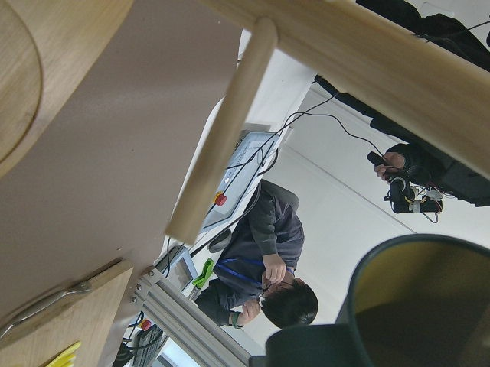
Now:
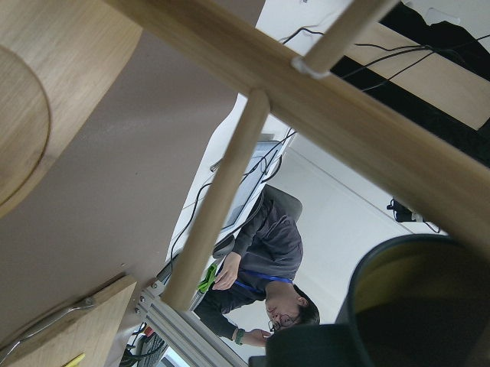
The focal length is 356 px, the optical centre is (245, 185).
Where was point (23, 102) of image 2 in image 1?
[13, 55]
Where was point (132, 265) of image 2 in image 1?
[128, 251]
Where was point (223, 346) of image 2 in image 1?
[222, 334]
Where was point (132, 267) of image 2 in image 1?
[128, 253]
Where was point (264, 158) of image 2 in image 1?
[261, 149]
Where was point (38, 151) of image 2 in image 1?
[30, 113]
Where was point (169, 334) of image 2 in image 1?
[167, 323]
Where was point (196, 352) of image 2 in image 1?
[194, 339]
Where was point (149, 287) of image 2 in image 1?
[146, 275]
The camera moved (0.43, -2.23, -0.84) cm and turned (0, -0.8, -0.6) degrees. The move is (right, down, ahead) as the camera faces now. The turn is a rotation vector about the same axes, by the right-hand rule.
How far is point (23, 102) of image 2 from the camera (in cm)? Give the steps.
Match in image 1: (13, 55)
Lens distortion: small
Without the rotation = (13, 55) rotated by (0, 0.8, 0.6) degrees = (21, 54)
Parallax in y = 54 - 102 = -48 px
Pixels from centre = 54 - 185 = -131 px
Depth = (focal length · move down - pixels from centre · move ahead) / parallax = (356 · (-2.23) - (-131) · (-0.84)) / (-48) = (-793.88 - 110.04) / (-48) = -903.92 / (-48) = 18.8 cm
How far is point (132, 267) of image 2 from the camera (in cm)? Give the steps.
Match in image 1: (128, 253)
Lens distortion: small
Without the rotation = (128, 253) rotated by (0, 0.8, 0.6) degrees = (133, 251)
Parallax in y = 251 - 267 = -16 px
Pixels from centre = 251 - 185 = 66 px
Depth = (focal length · move down - pixels from centre · move ahead) / parallax = (356 · (-2.23) - 66 · (-0.84)) / (-16) = (-793.88 - (-55.44)) / (-16) = -738.44 / (-16) = 46.2 cm
